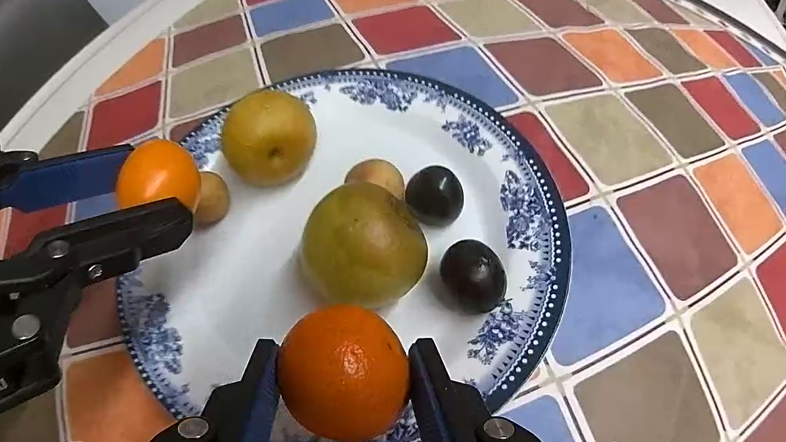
Seen from the wrist camera, is moving the orange at pixel (344, 365) toward the blue-and-white plate at pixel (194, 308) a move to the right or to the left?
A. right
B. left
B. left
relative to the camera, is the blue-and-white plate at pixel (194, 308) farther or closer than the orange at pixel (344, 365)?
A. closer
B. farther
B. farther
Given a maximum jaw aperture of 50 mm, is the orange at pixel (344, 365) narrow enough to be grasped between the jaws?
A. No
B. Yes
B. Yes
